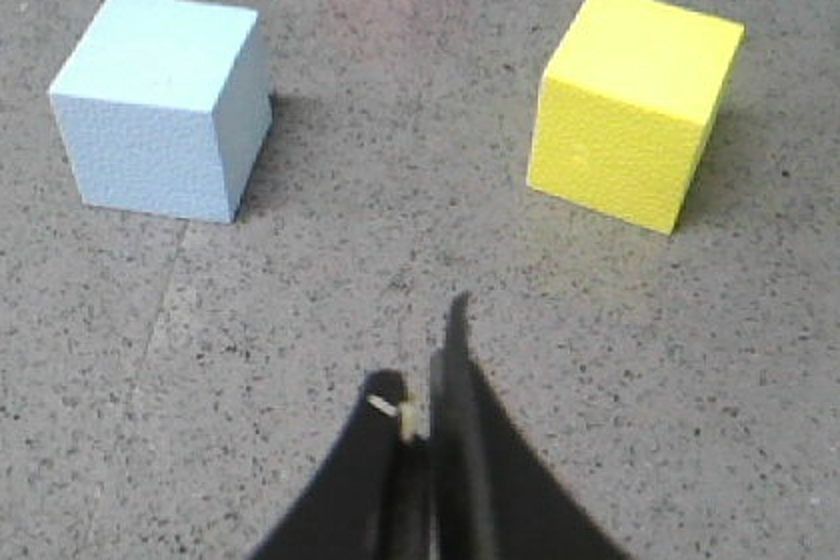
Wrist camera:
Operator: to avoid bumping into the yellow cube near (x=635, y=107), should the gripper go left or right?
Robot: Left.
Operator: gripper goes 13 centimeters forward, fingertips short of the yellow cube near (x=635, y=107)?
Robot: Yes.
